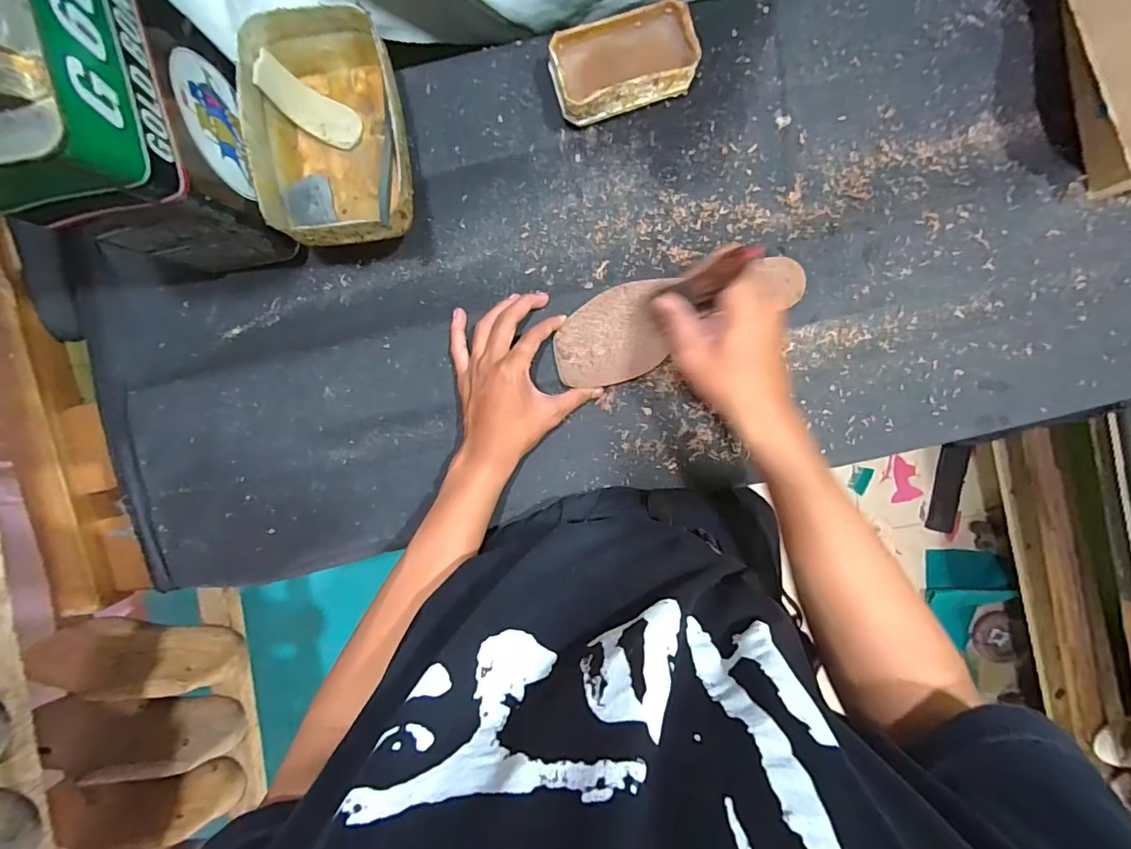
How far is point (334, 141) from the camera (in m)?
0.39
